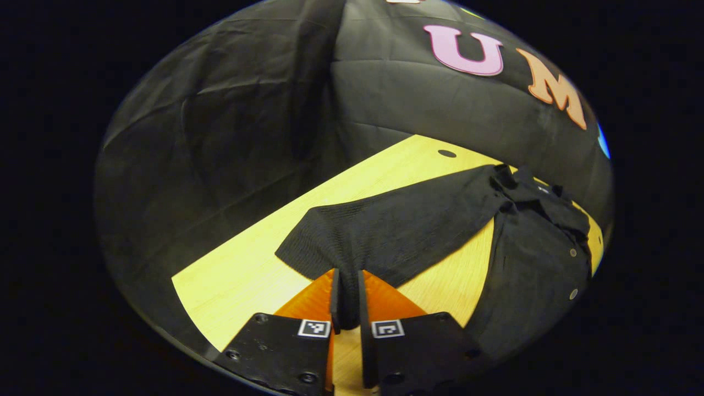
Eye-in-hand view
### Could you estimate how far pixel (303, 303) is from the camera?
Pixel (303, 303) sits about 82 mm away.

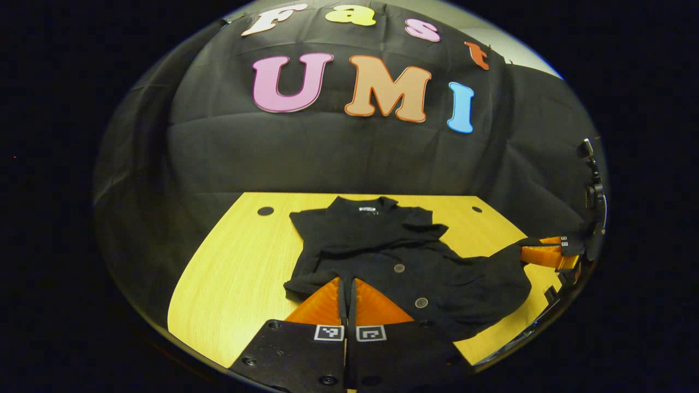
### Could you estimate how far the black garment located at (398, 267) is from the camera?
The black garment located at (398, 267) sits about 309 mm away.

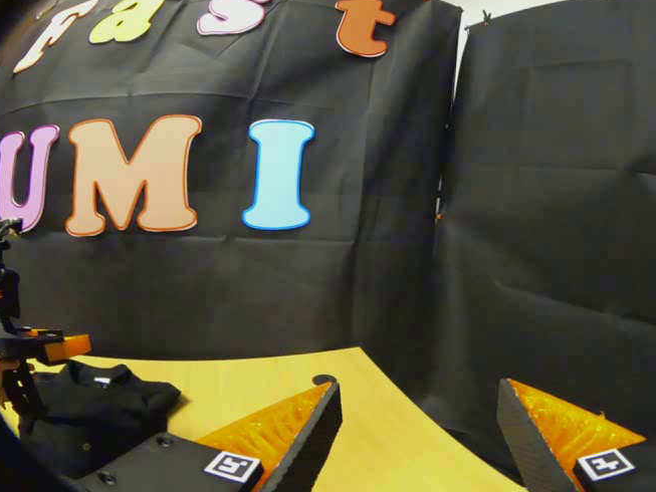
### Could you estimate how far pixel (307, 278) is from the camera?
Pixel (307, 278) sits about 821 mm away.

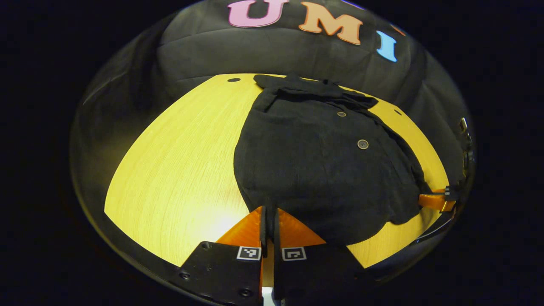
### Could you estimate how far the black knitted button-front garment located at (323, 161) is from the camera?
The black knitted button-front garment located at (323, 161) sits about 184 mm away.

